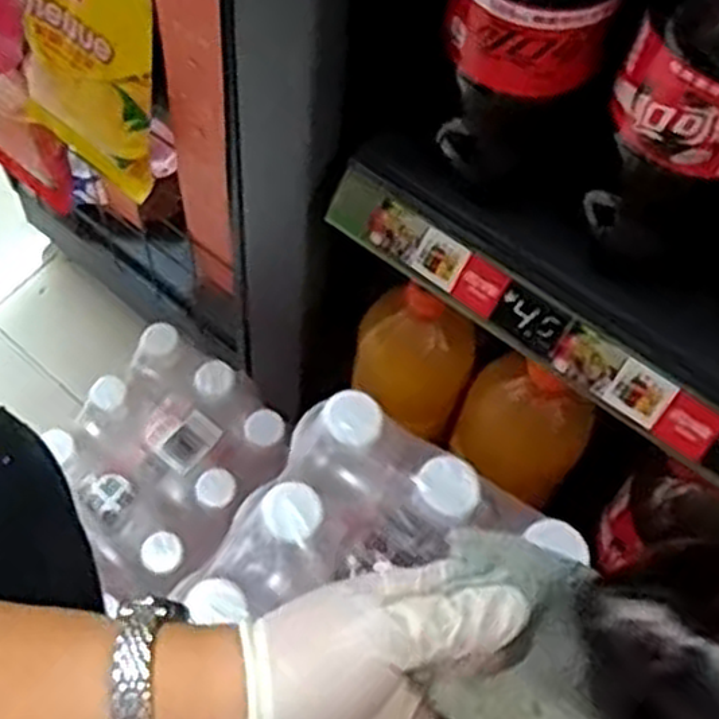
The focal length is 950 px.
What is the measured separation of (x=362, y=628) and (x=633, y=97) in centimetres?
26.4

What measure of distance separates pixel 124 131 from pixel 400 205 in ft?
0.674

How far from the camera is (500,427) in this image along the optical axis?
672 mm

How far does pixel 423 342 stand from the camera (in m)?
0.693

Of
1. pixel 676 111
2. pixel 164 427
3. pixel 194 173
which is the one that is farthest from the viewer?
pixel 164 427

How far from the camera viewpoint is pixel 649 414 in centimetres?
54.1

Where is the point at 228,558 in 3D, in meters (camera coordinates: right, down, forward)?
(-0.068, 0.098, 0.503)

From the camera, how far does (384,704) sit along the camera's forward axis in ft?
1.192

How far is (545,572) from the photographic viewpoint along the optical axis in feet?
1.288

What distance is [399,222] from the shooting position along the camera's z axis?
1.878 ft

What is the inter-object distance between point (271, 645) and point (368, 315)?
38.7 centimetres

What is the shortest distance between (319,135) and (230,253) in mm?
181

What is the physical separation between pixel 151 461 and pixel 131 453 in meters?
0.017

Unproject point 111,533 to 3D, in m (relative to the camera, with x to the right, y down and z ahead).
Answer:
(-0.188, 0.127, 0.729)

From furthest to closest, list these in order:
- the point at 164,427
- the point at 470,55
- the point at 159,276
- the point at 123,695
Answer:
1. the point at 159,276
2. the point at 164,427
3. the point at 470,55
4. the point at 123,695

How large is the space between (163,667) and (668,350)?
0.315 m

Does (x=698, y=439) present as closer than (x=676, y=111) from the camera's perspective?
No

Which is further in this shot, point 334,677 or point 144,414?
point 144,414

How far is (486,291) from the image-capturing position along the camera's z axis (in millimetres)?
561

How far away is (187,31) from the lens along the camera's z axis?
1.802ft

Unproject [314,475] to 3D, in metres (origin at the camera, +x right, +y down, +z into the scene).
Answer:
(-0.026, 0.060, 0.530)

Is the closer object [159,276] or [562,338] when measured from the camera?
[562,338]

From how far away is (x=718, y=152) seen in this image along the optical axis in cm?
43.4
